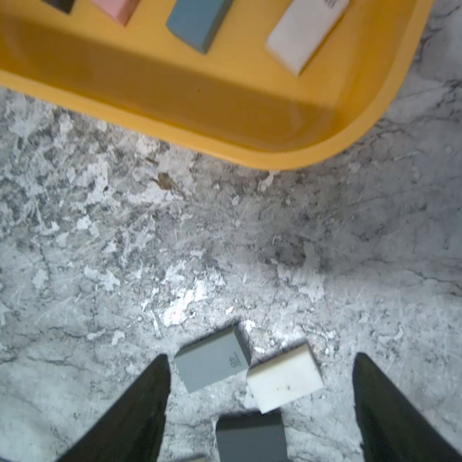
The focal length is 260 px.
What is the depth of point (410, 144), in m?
0.157
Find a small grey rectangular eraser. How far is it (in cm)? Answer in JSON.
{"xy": [218, 357], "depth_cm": 16.6}
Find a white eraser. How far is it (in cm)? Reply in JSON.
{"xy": [283, 379], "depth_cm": 16.4}
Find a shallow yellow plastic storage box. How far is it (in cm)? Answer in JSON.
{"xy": [223, 103], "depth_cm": 16.1}
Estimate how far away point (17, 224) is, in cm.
18.1
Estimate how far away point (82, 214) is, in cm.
17.7
